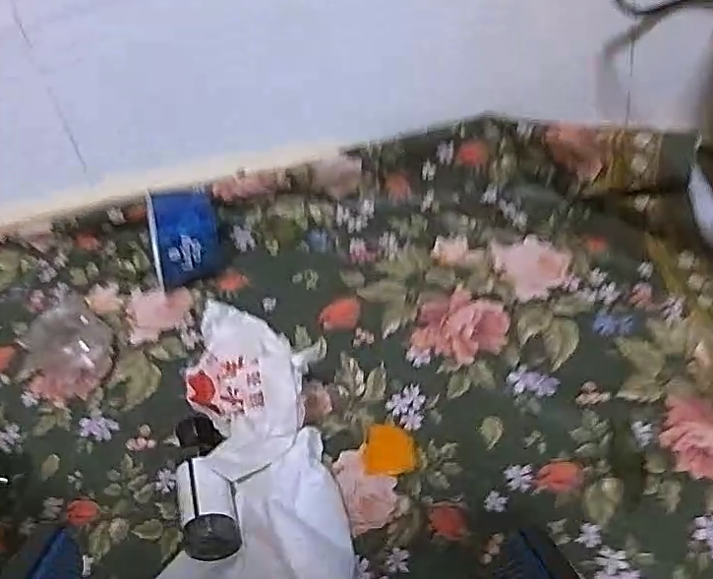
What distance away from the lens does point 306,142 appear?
446mm

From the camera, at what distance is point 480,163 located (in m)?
0.446

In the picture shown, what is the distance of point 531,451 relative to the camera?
29.6cm

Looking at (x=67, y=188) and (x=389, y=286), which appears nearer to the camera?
(x=389, y=286)

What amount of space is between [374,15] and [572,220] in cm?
20.0

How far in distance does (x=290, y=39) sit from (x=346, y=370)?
0.227 m

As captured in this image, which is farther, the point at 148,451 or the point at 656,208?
the point at 656,208

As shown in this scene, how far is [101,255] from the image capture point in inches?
18.47

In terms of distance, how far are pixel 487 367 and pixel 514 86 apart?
0.214 meters

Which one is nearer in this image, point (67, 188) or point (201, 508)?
point (201, 508)

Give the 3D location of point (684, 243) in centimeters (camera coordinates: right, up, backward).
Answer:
(22.8, 3.9, -37.8)

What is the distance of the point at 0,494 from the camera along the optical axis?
1.009 ft

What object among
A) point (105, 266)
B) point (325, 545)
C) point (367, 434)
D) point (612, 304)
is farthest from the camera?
point (105, 266)

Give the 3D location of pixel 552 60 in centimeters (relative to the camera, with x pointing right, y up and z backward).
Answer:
(14.3, 16.8, -40.3)

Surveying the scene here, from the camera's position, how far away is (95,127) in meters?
0.428

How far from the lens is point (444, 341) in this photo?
35.5 centimetres

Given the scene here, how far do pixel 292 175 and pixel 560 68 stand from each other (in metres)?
0.214

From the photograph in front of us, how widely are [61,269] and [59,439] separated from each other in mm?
182

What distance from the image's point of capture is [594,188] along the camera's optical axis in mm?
403

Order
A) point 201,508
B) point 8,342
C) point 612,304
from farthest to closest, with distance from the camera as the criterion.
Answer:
point 8,342
point 612,304
point 201,508

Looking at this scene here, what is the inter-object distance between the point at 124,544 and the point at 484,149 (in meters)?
0.359

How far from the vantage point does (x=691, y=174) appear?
0.352 metres

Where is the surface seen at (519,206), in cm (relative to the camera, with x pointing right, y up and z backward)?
(12.2, 6.4, -44.3)
